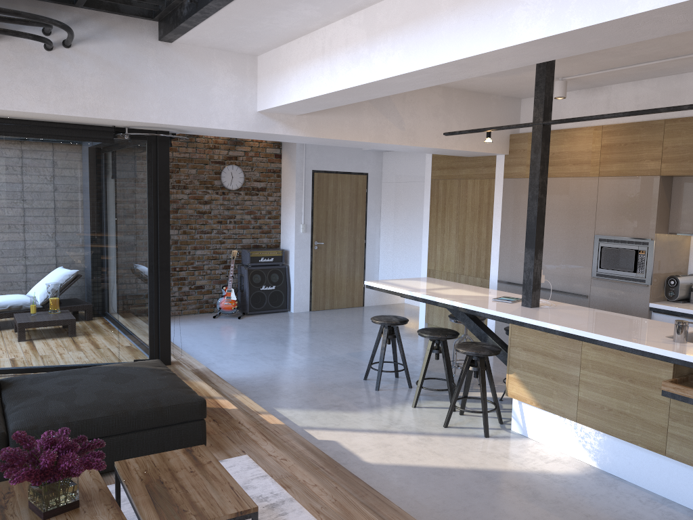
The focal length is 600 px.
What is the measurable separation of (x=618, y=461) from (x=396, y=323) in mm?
2167

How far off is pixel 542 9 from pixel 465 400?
313 centimetres

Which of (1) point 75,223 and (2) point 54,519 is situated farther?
(1) point 75,223

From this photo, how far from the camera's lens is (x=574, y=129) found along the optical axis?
593cm

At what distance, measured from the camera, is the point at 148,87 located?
4521mm

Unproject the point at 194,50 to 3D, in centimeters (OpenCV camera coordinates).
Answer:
(-118, -170, 467)

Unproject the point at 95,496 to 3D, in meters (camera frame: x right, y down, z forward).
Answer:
(-0.97, 0.88, 2.31)

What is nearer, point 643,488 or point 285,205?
point 643,488

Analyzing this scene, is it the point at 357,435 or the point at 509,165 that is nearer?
the point at 357,435

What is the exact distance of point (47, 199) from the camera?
4.96 m

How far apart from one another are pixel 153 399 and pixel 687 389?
294 centimetres

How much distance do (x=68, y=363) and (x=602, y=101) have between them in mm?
5490

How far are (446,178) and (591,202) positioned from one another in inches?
82.7

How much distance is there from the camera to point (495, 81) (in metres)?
5.73

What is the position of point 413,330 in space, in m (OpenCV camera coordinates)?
(0.89, 0.82, 7.98)

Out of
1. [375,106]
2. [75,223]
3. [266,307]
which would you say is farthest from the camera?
[266,307]

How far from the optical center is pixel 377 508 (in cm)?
317

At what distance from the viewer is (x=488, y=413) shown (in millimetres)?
4933

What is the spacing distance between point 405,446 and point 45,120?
11.9ft

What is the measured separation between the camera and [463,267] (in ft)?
24.0

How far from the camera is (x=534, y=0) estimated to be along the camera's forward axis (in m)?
2.58

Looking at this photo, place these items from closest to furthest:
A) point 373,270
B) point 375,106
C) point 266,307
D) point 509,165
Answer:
point 375,106
point 509,165
point 266,307
point 373,270

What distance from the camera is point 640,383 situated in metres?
3.59
